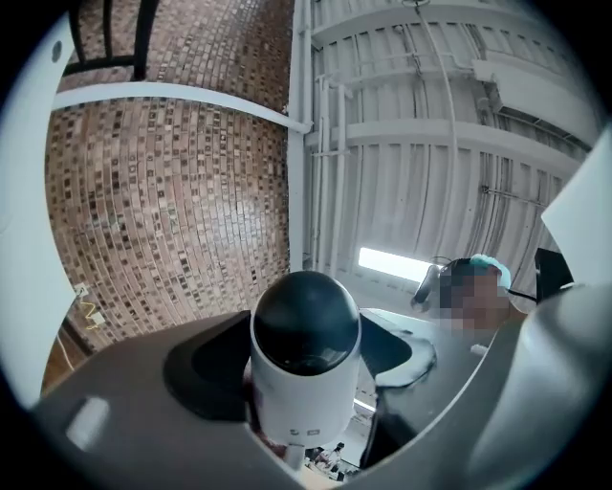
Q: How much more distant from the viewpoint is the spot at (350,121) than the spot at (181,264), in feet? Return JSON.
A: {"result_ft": 1.8}
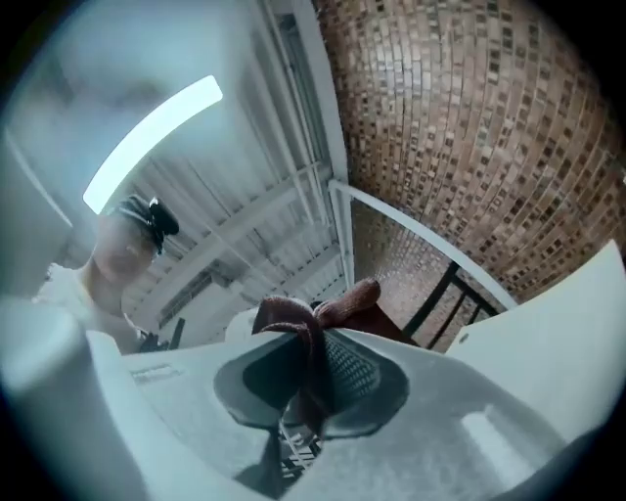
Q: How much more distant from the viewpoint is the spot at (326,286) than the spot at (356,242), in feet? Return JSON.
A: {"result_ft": 7.0}
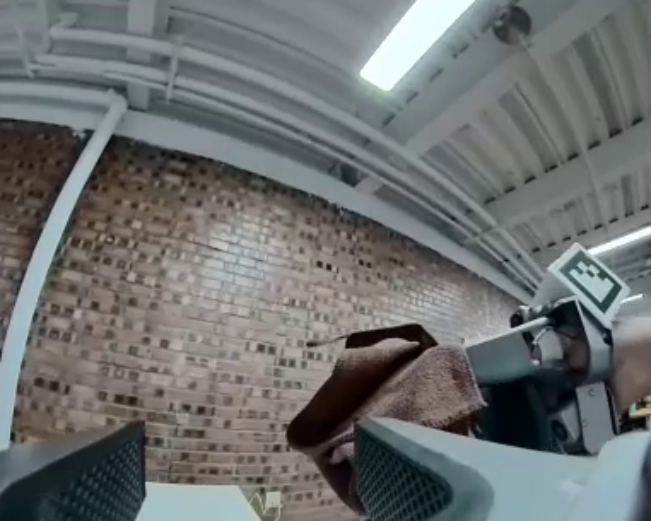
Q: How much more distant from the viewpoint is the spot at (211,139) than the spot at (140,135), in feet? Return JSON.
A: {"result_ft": 0.9}
